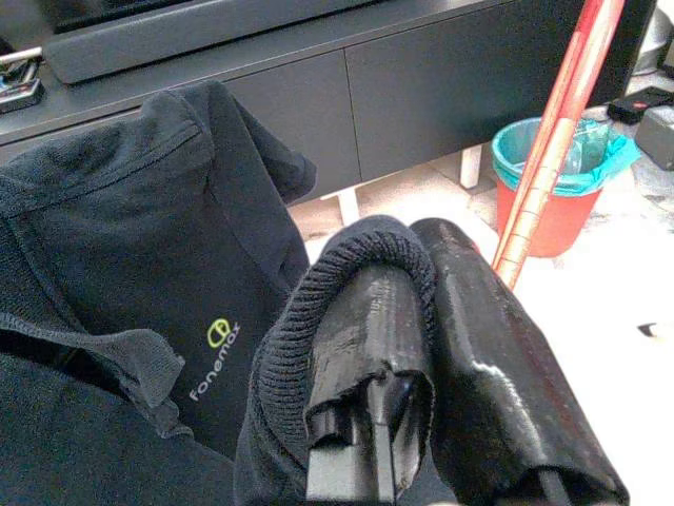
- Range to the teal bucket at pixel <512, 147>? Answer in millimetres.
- 1014 mm
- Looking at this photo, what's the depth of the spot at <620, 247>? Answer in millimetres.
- 1035 mm
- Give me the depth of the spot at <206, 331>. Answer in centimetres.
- 32 cm
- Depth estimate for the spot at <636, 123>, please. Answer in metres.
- 1.34 m
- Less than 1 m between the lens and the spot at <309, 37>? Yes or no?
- yes
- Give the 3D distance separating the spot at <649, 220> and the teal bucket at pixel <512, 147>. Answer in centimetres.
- 42 cm
